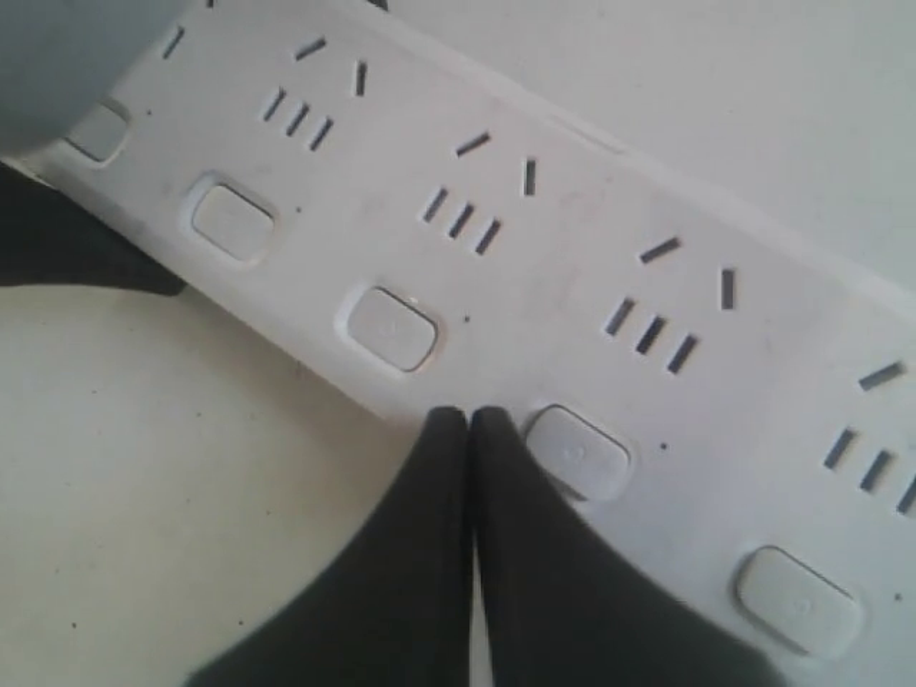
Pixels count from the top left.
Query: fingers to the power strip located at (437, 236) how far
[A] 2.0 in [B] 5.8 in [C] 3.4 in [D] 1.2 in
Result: A
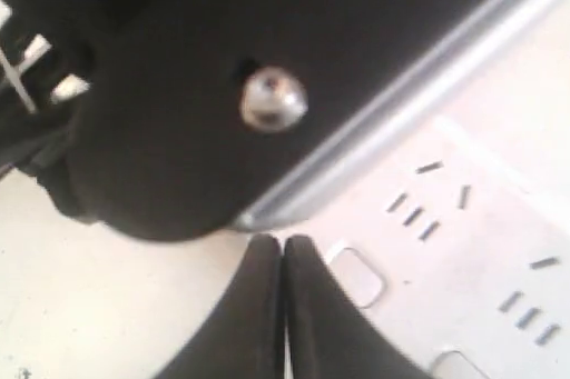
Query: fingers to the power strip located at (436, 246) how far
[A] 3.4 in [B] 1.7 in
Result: A
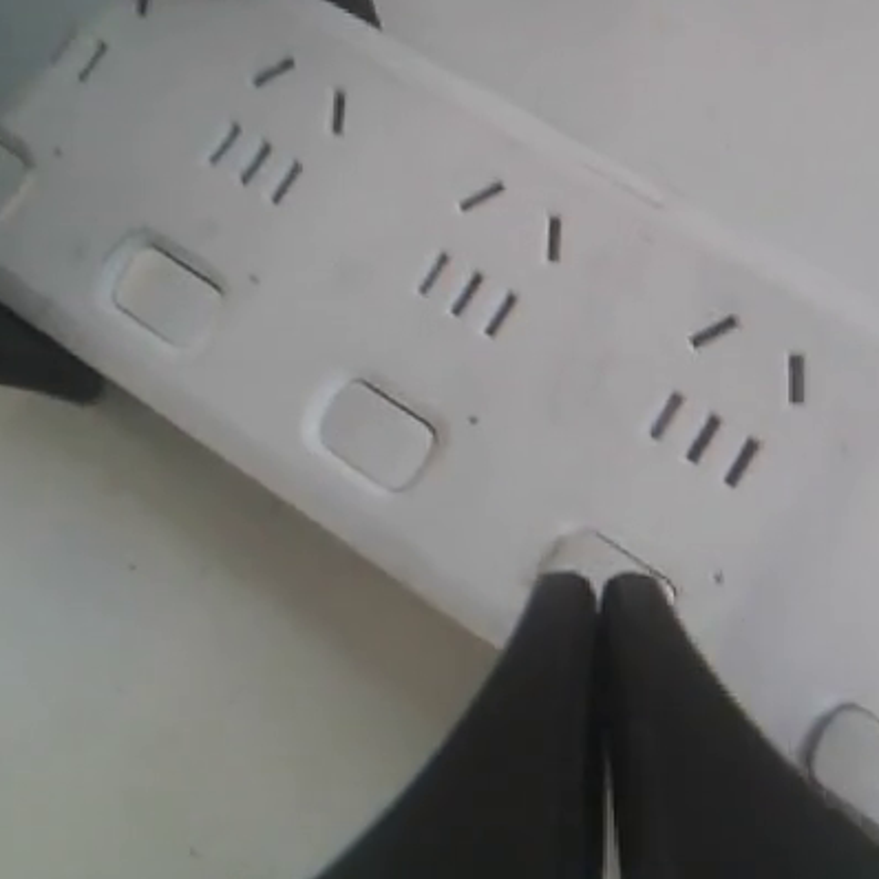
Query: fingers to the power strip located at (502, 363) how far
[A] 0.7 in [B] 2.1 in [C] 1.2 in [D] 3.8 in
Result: B
